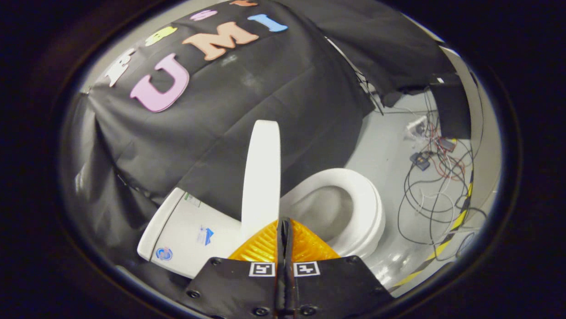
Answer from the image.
The spot at pixel x=387, y=165 has a depth from the camera of 64.5 centimetres.
As far as I can tell, the spot at pixel x=185, y=185 is 60.4 centimetres from the camera.
Of the spot at pixel x=340, y=130 and the spot at pixel x=233, y=103, the lower depth value goes to the spot at pixel x=233, y=103.
Comparing the spot at pixel x=195, y=243 and the spot at pixel x=327, y=105, the smaller distance from the camera belongs to the spot at pixel x=195, y=243.
